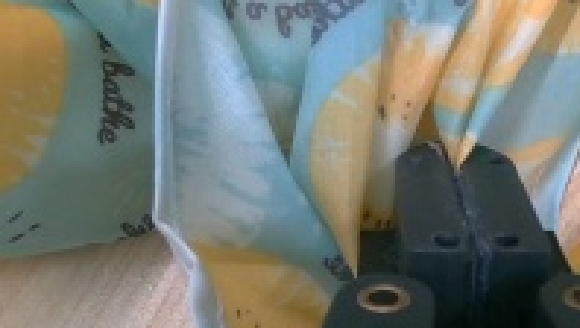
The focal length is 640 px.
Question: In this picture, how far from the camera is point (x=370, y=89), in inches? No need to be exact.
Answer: Roughly 4 inches.

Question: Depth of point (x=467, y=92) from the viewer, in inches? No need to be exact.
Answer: Roughly 4 inches.

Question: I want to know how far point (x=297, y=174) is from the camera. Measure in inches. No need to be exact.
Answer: Roughly 4 inches.

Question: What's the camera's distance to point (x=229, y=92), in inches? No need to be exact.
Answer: Roughly 4 inches.

